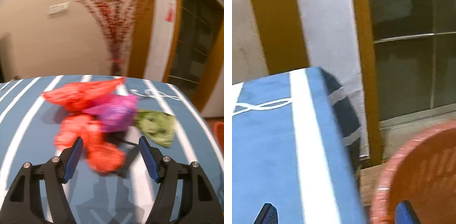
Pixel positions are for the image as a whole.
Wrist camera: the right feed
how far away is pixel (267, 123) from the camera in this shot
A. 20.4 inches B. 13.6 inches
Answer:
B
Which one's nearer, pixel (437, 220) or pixel (385, 154)?
A. pixel (437, 220) B. pixel (385, 154)
Answer:
A
What distance is there between pixel (385, 154) and pixel (445, 196)?
A. 41.1 inches B. 83.3 inches C. 169.0 inches D. 342.8 inches
Answer:
A
Need depth of pixel (253, 164) from the camera.
A. 5.6 inches B. 10.7 inches C. 20.4 inches
Answer:
B
Distance of pixel (404, 34) relative to pixel (267, 123)?
A. 17.3 inches B. 28.1 inches C. 45.6 inches
Answer:
C
Please compute the straight-line distance between pixel (383, 2) and pixel (253, 164).
A. 29.8 inches B. 46.2 inches
Answer:
B
Give the depth of pixel (383, 2) relative to the camera.
A. 27.8 inches B. 16.2 inches C. 47.7 inches D. 9.4 inches
Answer:
C
Depth of pixel (404, 34) from the viewer?
A. 209.7 inches B. 420.9 inches C. 52.0 inches D. 104.5 inches
Answer:
C
